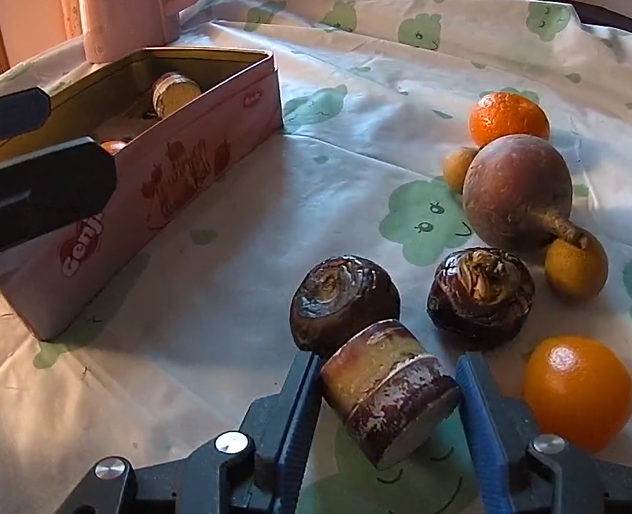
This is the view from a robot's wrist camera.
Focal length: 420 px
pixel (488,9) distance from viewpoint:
31.9 cm
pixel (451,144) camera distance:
22.7 cm
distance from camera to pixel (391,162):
21.7 cm
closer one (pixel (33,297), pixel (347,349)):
pixel (347,349)
